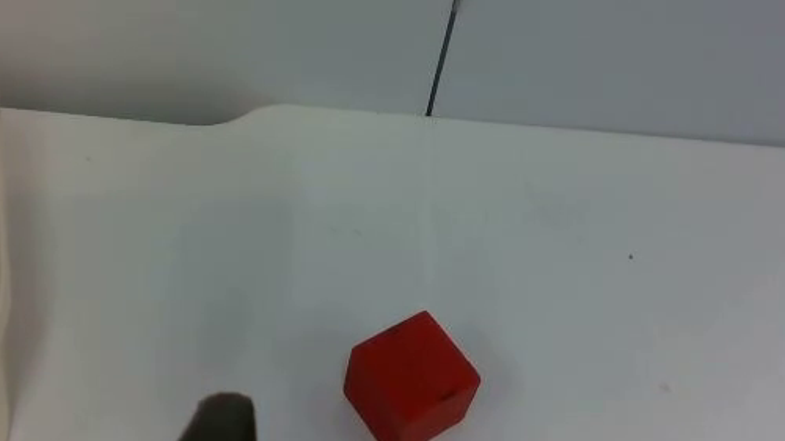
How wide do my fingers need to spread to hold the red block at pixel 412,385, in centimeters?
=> 6.6
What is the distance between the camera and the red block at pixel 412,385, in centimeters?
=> 49.8
